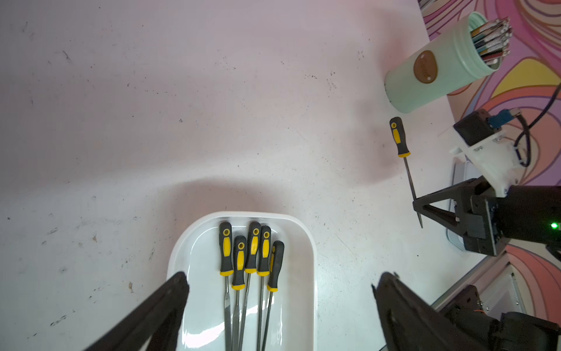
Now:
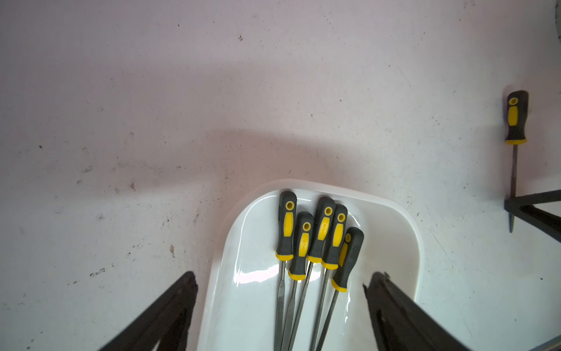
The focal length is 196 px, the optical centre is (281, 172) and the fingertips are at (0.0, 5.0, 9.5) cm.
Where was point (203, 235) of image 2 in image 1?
[158, 268]
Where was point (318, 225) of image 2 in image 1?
[250, 243]
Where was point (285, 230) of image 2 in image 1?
[225, 251]
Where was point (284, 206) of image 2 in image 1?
[222, 233]
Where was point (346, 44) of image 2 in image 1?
[257, 117]
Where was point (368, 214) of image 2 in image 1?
[286, 230]
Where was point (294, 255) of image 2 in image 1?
[234, 270]
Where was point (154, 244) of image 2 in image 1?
[114, 284]
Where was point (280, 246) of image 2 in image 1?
[222, 265]
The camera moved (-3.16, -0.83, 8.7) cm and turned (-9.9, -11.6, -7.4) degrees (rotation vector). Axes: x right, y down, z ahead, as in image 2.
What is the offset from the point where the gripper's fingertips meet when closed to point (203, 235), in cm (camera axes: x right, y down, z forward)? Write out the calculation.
Same point in image 1: (158, 268)
Lens distortion: small, but non-square pixels can throw off triangulation
Depth: about 18.4 cm
Right of the camera: about -7.3 cm
Down from the camera: about 5.5 cm
From the fingertips = (right, down, depth) - fingertips = (-7.3, 5.5, 18.4) - (0.0, 5.0, 9.5) = (-7.3, 0.5, 8.9) cm
Between the fingers? no
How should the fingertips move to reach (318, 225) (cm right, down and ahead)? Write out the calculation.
Same point in image 1: (250, 243)
Lens distortion: small
Without the rotation = (250, 243) rotated by (9.9, 11.6, 7.4) degrees = (284, 204)
Disparity in x = 284 - 318 = -34 px
Pixels from centre = 284 - 281 = 3 px
Depth = (focal length * move right - pixels from centre * move ahead) / disparity = (196 * (-3.16) - 3 * 8.7) / (-34) = (-619.36 - 26.1) / (-34) = -645.46 / (-34) = 19.0 cm
Right of the camera: about 3.6 cm
Down from the camera: about 4.8 cm
From the fingertips = (right, down, depth) - fingertips = (3.6, 4.8, 19.0) - (0.0, 5.0, 9.5) = (3.6, -0.2, 9.5) cm
Between the fingers? no
